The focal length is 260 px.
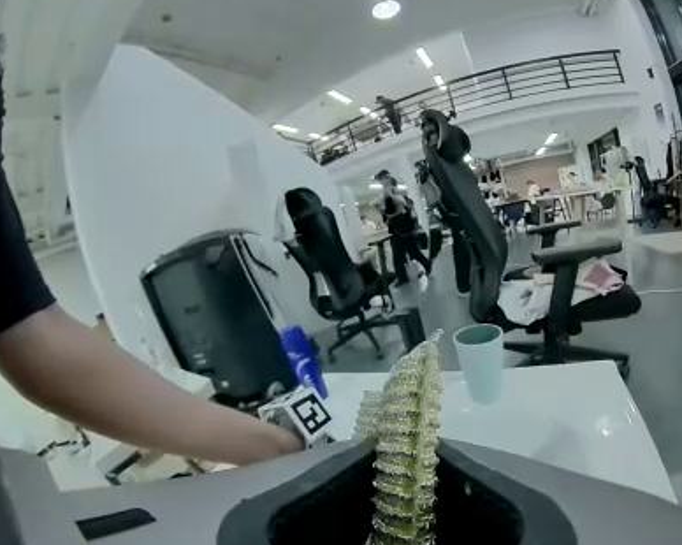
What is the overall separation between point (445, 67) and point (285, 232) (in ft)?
18.683

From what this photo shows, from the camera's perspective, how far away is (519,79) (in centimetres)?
402.5

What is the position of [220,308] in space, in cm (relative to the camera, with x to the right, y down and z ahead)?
(-65.0, 17.9, 141.2)

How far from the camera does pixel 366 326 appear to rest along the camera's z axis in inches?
74.47

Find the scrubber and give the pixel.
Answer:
(405, 408)

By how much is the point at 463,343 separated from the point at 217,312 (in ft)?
4.357

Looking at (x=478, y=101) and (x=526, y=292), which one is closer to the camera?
(x=526, y=292)

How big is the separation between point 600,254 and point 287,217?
1452 mm

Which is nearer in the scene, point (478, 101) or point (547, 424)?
point (547, 424)

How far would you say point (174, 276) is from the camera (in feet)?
4.620

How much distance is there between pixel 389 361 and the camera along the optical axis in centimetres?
157.0

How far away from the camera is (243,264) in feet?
5.236

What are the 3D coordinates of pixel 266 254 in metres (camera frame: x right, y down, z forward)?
(-0.498, -0.127, 1.809)

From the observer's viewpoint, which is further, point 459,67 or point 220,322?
point 459,67

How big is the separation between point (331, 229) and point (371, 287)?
44.8 cm

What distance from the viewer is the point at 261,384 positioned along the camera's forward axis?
146.8cm

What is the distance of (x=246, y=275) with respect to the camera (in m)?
1.601

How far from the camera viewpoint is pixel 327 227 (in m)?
1.555
